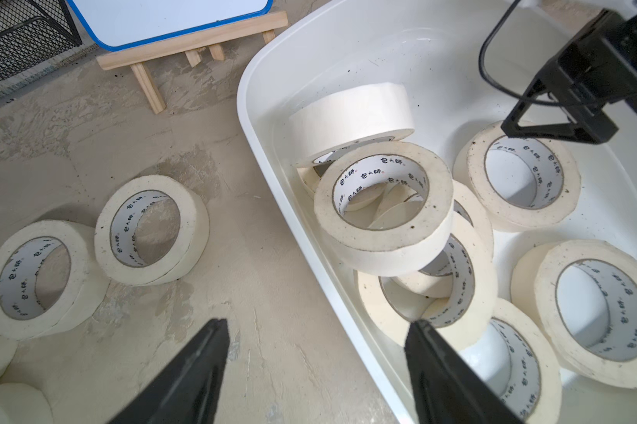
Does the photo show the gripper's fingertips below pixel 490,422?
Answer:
No
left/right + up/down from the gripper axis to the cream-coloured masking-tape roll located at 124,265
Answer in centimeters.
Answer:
Left: 20.6 cm and down: 10.6 cm
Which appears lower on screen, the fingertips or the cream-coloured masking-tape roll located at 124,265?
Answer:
The fingertips
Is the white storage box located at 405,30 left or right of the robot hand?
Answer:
Right
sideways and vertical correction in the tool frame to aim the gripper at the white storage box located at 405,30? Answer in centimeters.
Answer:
Right: 10.9 cm and up: 10.4 cm
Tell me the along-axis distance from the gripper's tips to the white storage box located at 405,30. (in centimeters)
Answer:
31.8 cm
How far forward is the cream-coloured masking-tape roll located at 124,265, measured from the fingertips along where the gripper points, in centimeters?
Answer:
14.7 cm
